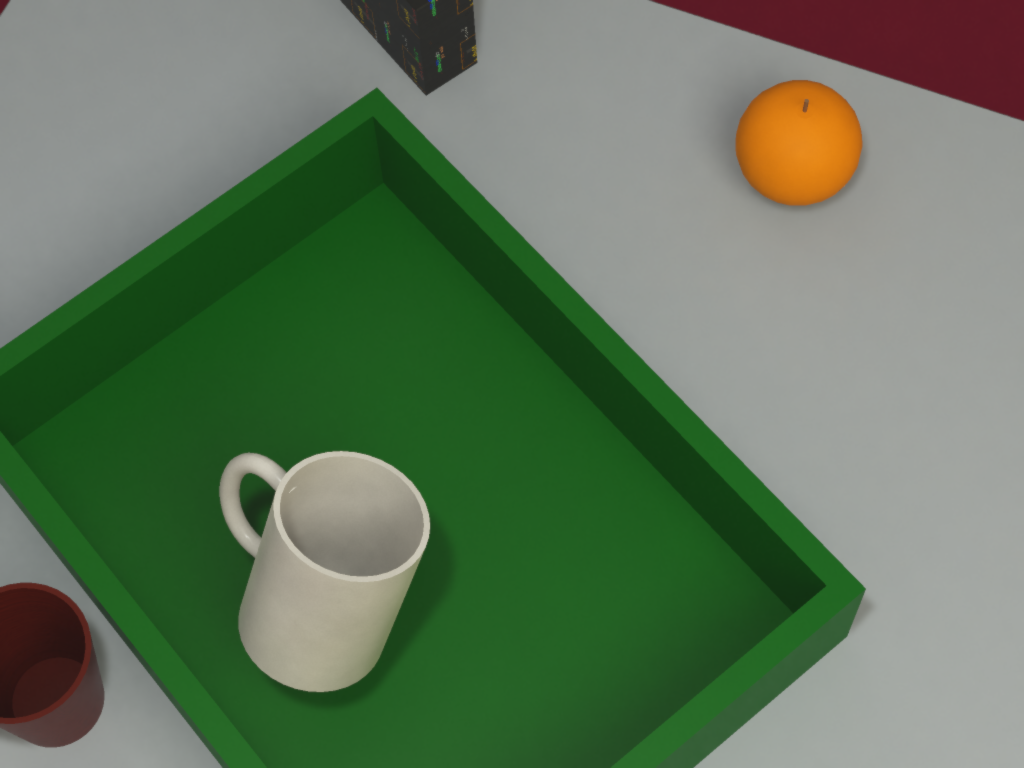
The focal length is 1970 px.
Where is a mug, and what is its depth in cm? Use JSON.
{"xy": [341, 534], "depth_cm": 99.7}
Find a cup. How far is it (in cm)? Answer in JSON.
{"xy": [46, 667], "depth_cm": 105.8}
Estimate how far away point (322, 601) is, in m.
0.918
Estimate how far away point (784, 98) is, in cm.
113.1
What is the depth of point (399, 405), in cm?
112.2
